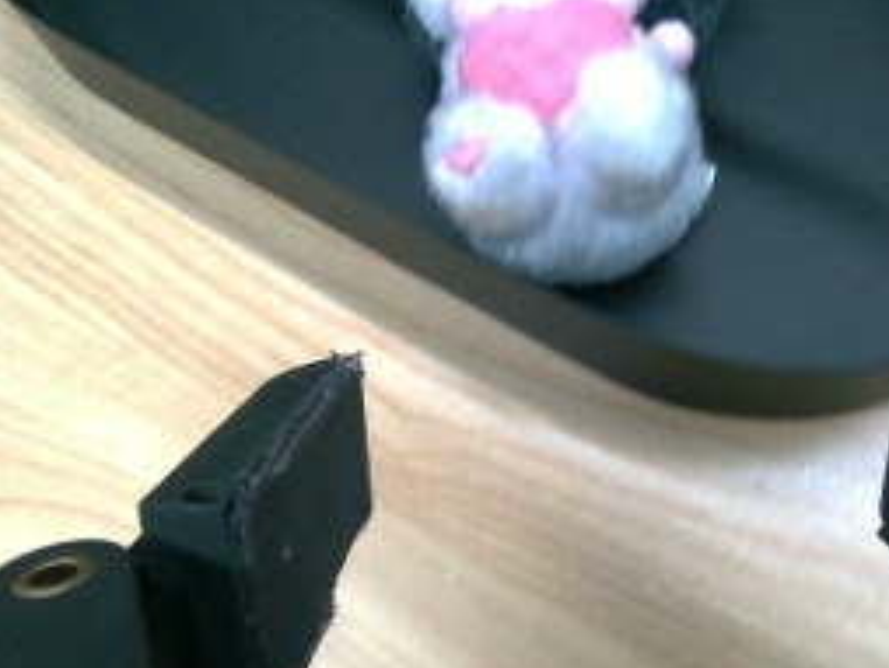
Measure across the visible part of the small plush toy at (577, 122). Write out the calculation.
Real size ~ 4.9 cm
Endpoints: (428, 122), (698, 122)
Size in pixels = 698 - 428 = 270 px
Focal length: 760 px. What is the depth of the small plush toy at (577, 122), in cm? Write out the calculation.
Distance = focal length * real size / size in pixels = 760 * 4.9 / 270 = 13.8 cm
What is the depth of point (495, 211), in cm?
13.7
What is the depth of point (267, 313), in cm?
17.4
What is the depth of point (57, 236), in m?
0.183
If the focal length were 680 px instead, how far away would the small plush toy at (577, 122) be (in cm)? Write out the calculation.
Distance = focal length * real size / size in pixels = 680 * 4.9 / 270 = 12.3 cm
